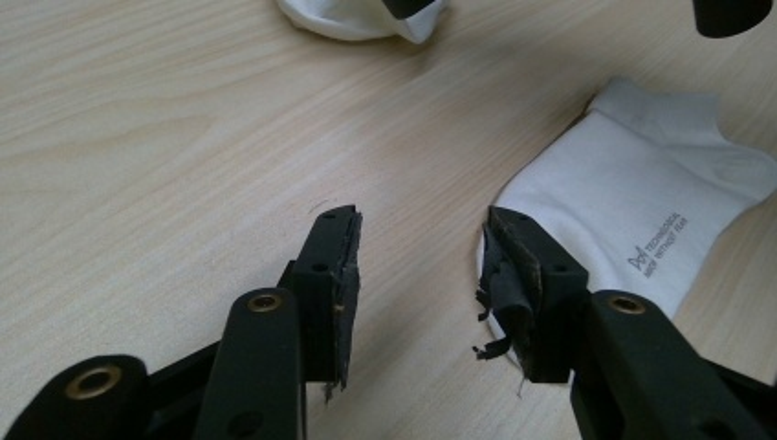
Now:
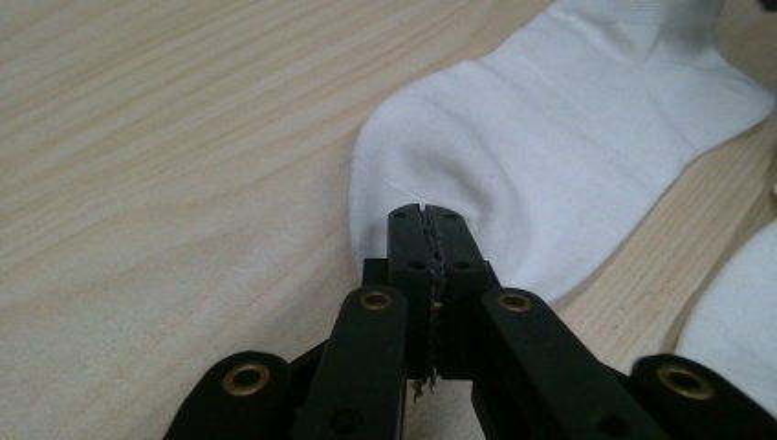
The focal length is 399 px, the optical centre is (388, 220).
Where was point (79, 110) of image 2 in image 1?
[87, 37]
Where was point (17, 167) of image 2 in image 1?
[41, 69]
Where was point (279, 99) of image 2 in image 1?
[237, 40]
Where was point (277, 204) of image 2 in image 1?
[233, 102]
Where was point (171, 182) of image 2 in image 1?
[156, 85]
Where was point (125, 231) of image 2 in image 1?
[123, 111]
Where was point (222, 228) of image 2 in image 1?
[194, 113]
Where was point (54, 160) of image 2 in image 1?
[69, 66]
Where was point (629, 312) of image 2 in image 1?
[476, 176]
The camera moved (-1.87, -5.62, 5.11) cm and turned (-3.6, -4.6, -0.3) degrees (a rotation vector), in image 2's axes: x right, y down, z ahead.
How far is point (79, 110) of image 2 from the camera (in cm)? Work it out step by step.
In image 1: (87, 37)
Lens distortion: small
With the camera's turn undone = (87, 37) rotated by (3.6, 4.6, 0.3) degrees = (127, 15)
Disparity in y = 15 - 110 = -95 px
Pixels from centre = 15 - 220 = -205 px
Depth = (focal length * move down - pixels from centre * move ahead) / disparity = (399 * (-5.62) - (-205) * 5.11) / (-95) = (-2242.38 - (-1047.55)) / (-95) = -1194.83 / (-95) = 12.6 cm
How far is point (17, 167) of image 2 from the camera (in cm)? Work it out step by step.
In image 1: (41, 69)
Lens distortion: small
With the camera's turn undone = (41, 69) rotated by (3.6, 4.6, 0.3) degrees = (87, 49)
Disparity in y = 49 - 167 = -118 px
Pixels from centre = 49 - 220 = -171 px
Depth = (focal length * move down - pixels from centre * move ahead) / disparity = (399 * (-5.62) - (-171) * 5.11) / (-118) = (-2242.38 - (-873.81)) / (-118) = -1368.57 / (-118) = 11.6 cm
